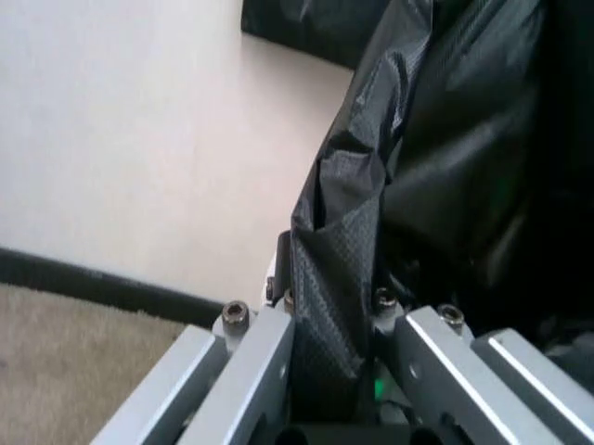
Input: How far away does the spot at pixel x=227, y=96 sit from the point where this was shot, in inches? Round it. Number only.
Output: 18
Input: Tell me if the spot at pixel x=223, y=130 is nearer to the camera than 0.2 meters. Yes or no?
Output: No
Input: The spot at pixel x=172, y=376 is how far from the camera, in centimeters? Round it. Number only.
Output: 7
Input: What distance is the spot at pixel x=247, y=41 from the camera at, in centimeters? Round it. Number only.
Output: 42
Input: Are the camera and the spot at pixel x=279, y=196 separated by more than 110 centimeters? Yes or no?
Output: No
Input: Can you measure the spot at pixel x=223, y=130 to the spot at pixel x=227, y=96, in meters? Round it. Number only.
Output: 0.04
